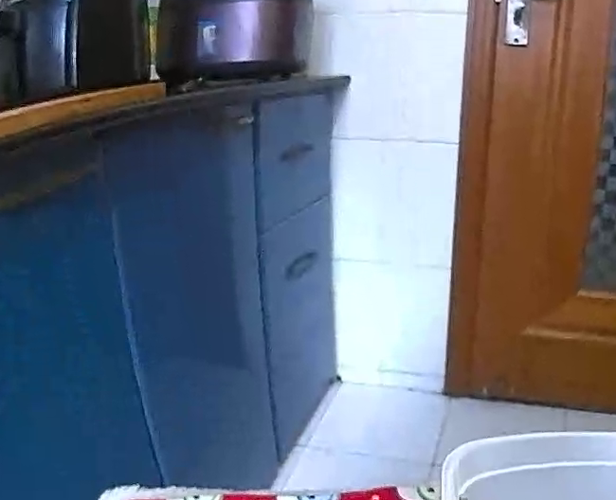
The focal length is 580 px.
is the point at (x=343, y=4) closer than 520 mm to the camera No
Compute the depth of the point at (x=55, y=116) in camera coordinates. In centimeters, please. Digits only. 52.8
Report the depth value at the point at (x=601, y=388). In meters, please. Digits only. 1.272
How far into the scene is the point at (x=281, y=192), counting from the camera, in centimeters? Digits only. 111.9
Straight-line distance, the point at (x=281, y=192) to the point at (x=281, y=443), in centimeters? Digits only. 51.7
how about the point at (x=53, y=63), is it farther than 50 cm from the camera Yes
